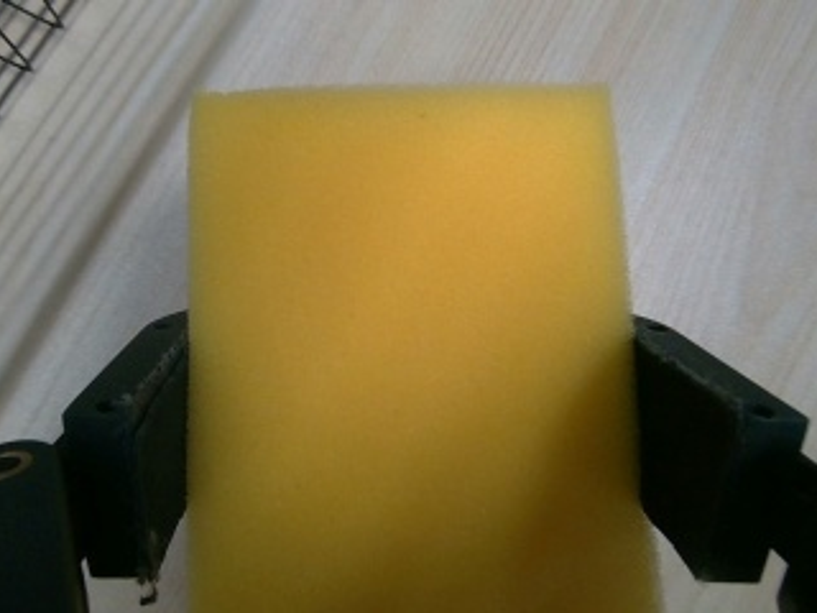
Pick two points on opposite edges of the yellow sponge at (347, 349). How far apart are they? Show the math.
Actual span ≈ 6.4 cm
Endpoints: (192, 349), (629, 349)
Span in pixels = 629 − 192 = 437 px
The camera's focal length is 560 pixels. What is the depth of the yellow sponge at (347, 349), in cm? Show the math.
Depth = focal length × actual span / span in pixels = 560 × 6.4 / 437 = 8.2 cm
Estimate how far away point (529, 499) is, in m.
0.08
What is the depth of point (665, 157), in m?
0.14
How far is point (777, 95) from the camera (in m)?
0.15
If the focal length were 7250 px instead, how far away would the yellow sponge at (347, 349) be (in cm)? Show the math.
Depth = focal length × actual span / span in pixels = 7250 × 6.4 / 437 = 106.2 cm
